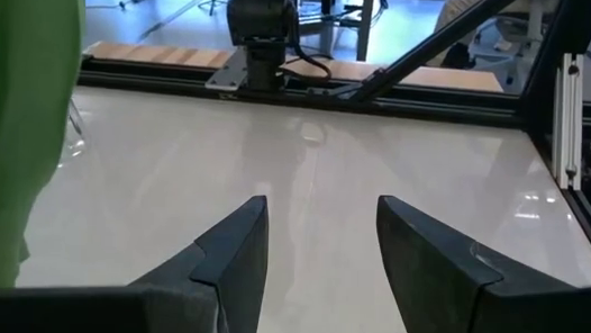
<question>How far must I translate sideways so my jaws align with the green leaf located at (x=17, y=104) (mm)? Digits only. Count left as positive.</question>
<answer>+58</answer>
